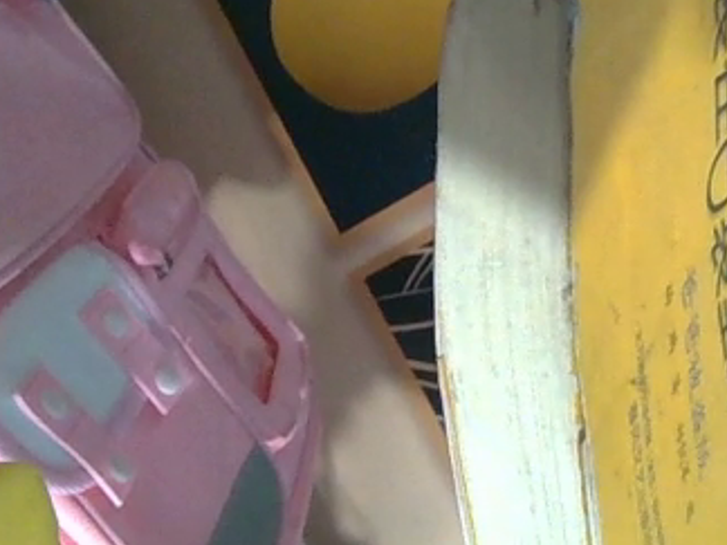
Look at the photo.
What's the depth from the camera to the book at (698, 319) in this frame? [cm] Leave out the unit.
13.4
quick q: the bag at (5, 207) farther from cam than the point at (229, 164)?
No
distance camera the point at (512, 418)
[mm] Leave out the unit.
107
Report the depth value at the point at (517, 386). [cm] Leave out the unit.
10.4
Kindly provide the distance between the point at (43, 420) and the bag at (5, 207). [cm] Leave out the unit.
9.1
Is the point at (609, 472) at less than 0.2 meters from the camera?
Yes
